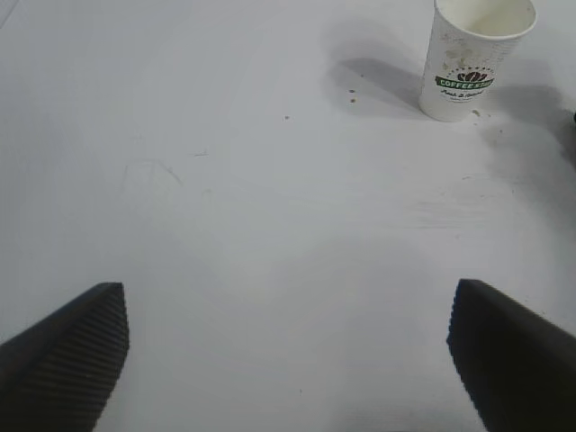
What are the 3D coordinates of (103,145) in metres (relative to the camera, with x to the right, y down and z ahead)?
(-0.180, -0.055, 0.442)

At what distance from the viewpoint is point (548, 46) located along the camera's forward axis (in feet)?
1.704

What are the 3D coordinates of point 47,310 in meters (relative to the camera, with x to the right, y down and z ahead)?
(-0.189, 0.082, 0.360)

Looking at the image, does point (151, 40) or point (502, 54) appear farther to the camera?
point (151, 40)

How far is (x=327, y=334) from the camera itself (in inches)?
13.85

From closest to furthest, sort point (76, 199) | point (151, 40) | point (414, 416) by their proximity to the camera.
point (414, 416), point (76, 199), point (151, 40)

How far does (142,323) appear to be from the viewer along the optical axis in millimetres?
355

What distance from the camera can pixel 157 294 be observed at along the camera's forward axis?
0.366 meters

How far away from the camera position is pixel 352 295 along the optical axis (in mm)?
368

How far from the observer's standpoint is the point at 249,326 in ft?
1.162

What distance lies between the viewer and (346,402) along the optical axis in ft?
1.075

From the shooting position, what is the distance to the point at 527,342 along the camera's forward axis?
90 mm

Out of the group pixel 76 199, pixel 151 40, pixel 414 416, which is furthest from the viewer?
pixel 151 40

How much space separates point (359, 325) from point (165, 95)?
0.298m

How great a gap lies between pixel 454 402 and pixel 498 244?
13.7cm

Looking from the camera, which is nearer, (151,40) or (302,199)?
(302,199)

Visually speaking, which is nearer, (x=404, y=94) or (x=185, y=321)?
(x=185, y=321)

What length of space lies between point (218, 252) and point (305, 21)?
306 millimetres

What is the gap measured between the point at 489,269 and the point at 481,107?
0.589 ft

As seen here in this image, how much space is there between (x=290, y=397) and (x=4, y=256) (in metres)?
0.258

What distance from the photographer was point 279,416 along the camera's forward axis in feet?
1.059

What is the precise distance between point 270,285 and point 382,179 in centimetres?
14.4

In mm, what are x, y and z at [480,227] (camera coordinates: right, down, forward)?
(160, 20, 401)
